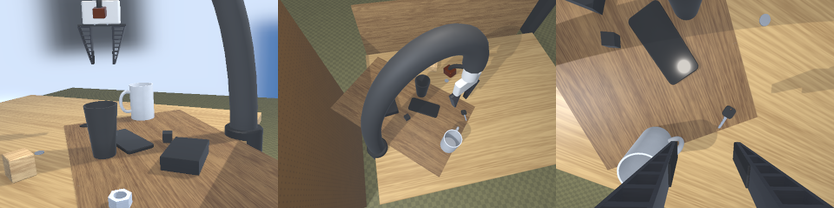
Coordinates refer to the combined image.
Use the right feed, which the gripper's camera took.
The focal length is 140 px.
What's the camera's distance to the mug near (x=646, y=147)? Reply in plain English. By my estimate, the mug near (x=646, y=147) is 22.6 centimetres from the camera.
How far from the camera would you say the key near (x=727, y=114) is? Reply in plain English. In this image, the depth of the key near (x=727, y=114) is roughly 31.0 centimetres.
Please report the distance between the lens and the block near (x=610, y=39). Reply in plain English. The block near (x=610, y=39) is at a depth of 24.8 centimetres.
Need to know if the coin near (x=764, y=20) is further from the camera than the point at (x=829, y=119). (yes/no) no
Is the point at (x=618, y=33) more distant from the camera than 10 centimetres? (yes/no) yes
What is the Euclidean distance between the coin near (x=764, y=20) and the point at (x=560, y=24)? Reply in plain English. The Euclidean distance from the coin near (x=764, y=20) to the point at (x=560, y=24) measures 39.8 centimetres.
